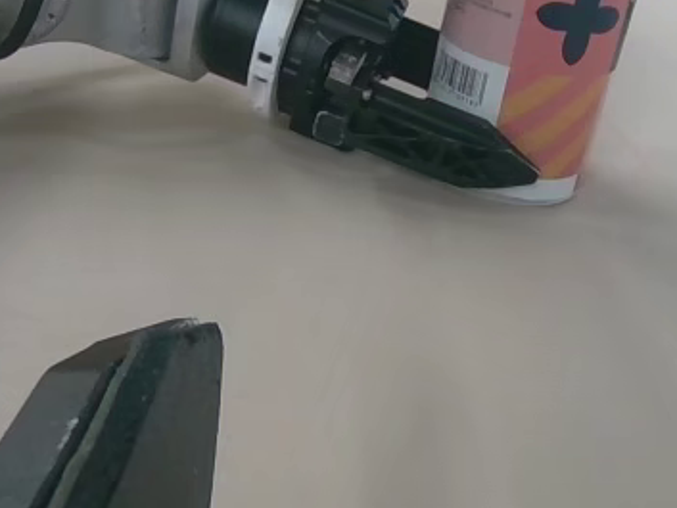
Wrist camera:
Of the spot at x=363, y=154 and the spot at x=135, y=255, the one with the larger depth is the spot at x=363, y=154.
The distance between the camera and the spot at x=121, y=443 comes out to 67 mm.
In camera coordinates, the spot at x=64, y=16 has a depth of 304 mm.
